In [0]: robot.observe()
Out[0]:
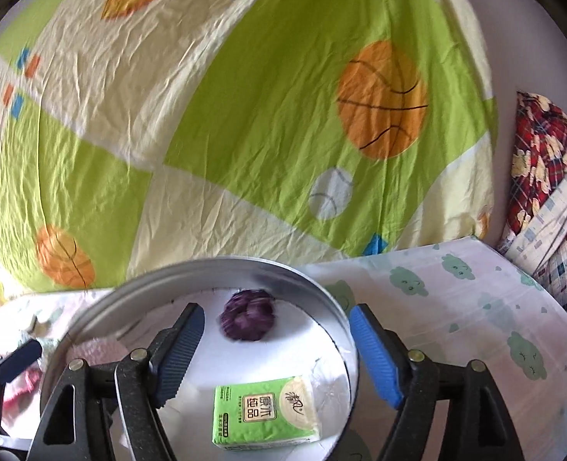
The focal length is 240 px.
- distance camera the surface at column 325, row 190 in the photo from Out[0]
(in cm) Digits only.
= 29.8
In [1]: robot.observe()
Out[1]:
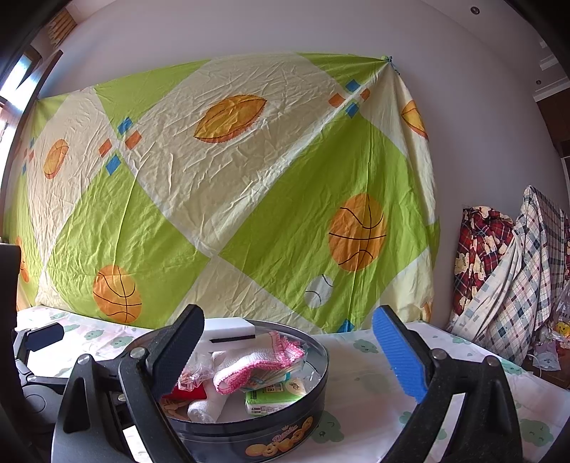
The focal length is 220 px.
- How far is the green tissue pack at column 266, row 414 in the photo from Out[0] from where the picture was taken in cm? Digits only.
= 11.6
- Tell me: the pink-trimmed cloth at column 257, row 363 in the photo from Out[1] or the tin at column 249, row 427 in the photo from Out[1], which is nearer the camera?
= tin
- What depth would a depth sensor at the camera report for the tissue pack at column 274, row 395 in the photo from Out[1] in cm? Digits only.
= 20.1
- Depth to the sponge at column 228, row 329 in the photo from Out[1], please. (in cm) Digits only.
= 23.0
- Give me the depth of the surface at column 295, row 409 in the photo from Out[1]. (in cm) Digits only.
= 14.7
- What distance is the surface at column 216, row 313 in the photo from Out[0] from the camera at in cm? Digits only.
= 24.6
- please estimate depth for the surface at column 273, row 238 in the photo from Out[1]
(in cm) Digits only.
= 43.4
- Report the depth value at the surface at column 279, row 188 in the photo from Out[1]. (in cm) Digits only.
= 41.2
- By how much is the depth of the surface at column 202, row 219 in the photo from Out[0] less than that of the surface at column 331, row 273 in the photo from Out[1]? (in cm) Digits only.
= 13.5
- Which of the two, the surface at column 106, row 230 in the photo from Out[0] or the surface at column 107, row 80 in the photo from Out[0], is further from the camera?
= surface at column 106, row 230 in the photo from Out[0]
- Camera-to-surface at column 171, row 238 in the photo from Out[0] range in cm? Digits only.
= 31.2
